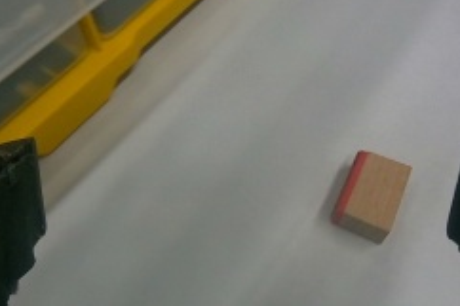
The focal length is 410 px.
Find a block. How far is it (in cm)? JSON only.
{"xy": [371, 194], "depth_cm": 18.0}
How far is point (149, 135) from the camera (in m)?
0.225
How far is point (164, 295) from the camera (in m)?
0.178
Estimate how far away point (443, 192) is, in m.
0.193
